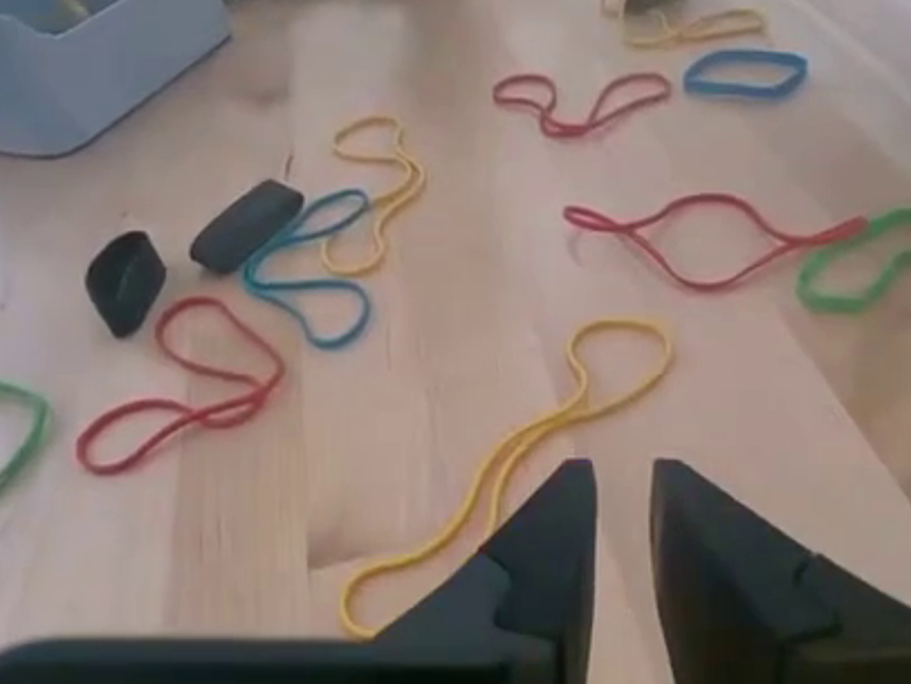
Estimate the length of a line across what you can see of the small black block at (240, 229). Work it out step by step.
Real span ~ 5.6 cm
Edges: (203, 264), (287, 187)
Span in the image = sqrt((287 - 203)**2 + (264 - 187)**2) = 114 px
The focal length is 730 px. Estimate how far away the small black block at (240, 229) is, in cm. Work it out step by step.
Depth = focal length * real span / span in the image = 730 * 5.6 / 114 = 35.9 cm
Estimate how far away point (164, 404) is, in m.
0.285
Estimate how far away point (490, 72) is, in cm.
44.3
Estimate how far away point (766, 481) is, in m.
0.235
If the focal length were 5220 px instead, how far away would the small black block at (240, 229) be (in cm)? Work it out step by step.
Depth = focal length * real span / span in the image = 5220 * 5.6 / 114 = 256.4 cm
